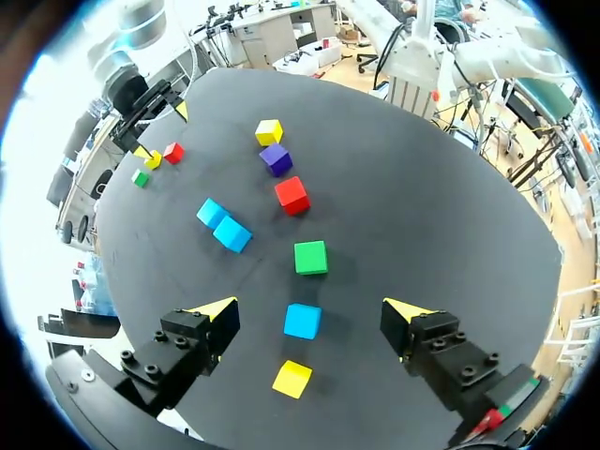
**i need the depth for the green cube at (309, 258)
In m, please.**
0.195 m.

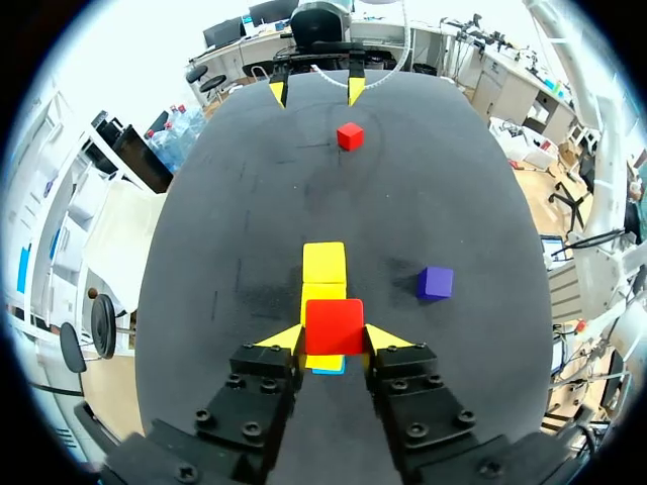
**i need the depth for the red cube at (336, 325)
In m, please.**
0.105 m.

